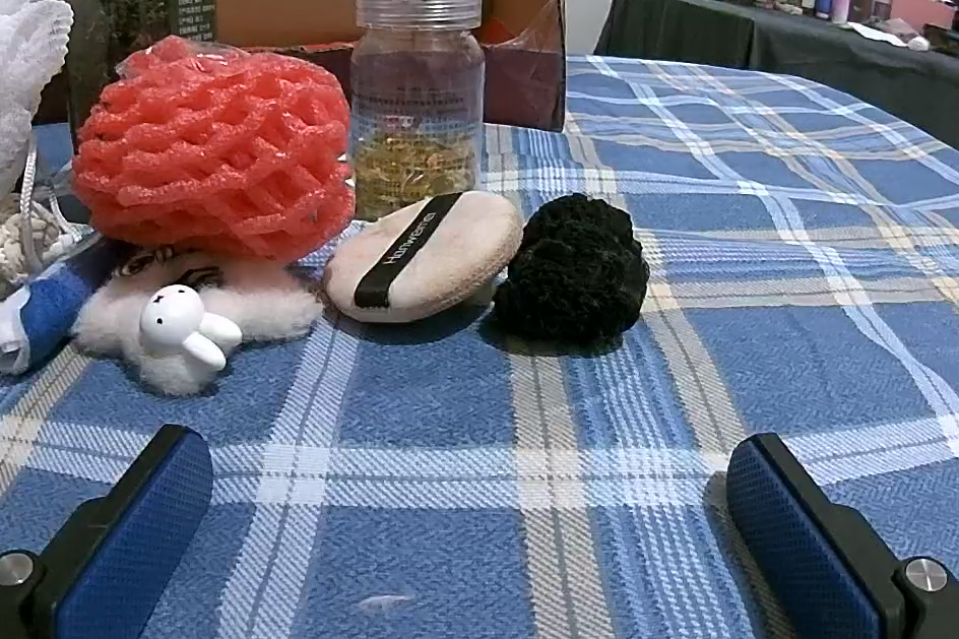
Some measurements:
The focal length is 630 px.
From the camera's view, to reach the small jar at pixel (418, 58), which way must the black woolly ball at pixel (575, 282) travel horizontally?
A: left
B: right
A
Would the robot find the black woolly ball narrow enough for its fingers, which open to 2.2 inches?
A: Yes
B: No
A
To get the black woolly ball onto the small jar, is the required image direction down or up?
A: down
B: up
B
